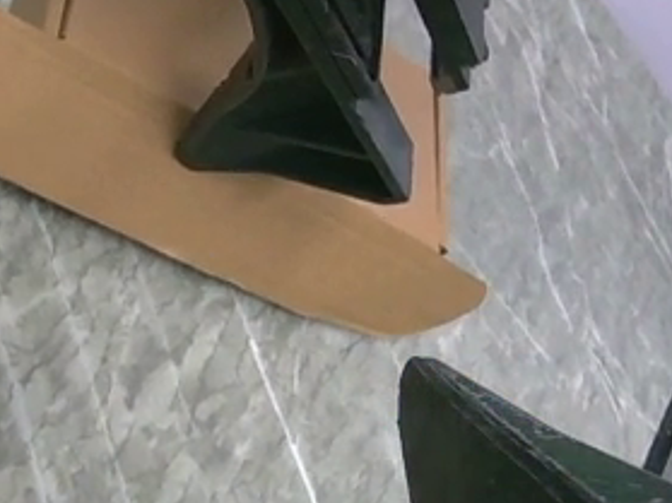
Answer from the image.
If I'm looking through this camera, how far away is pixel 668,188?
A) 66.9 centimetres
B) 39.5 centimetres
A
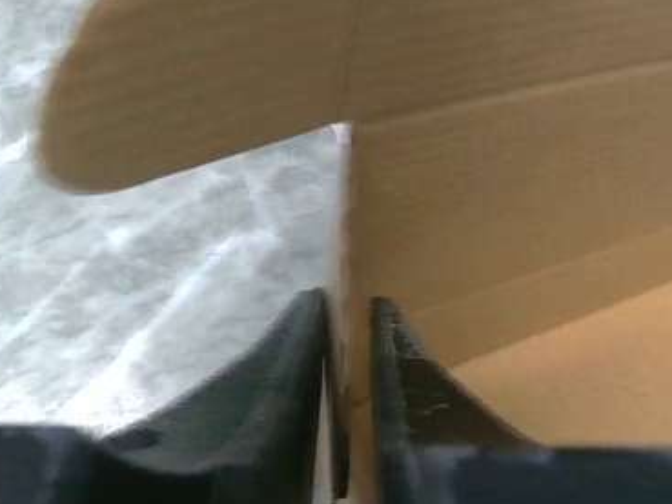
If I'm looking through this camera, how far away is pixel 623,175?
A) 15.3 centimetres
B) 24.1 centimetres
A
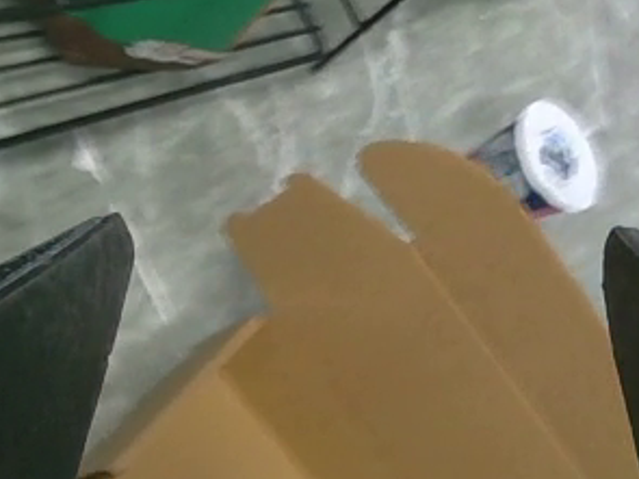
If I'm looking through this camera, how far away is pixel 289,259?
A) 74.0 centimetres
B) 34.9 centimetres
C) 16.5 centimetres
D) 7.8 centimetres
B
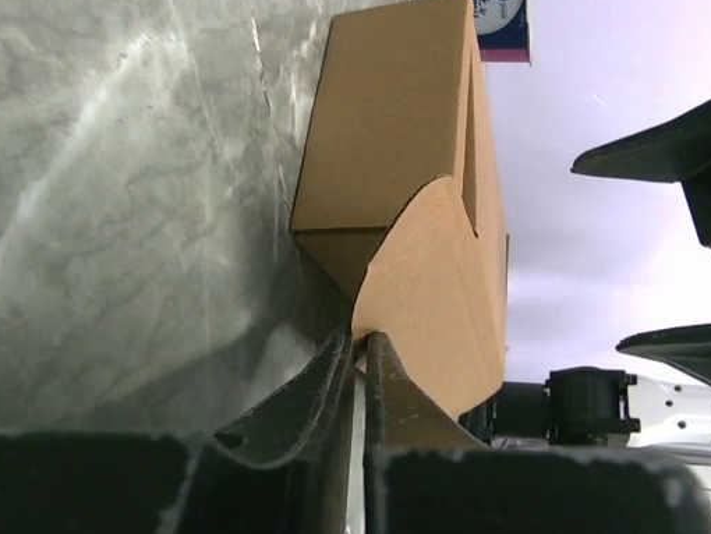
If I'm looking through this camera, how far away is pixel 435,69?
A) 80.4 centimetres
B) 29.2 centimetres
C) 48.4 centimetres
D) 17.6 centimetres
D
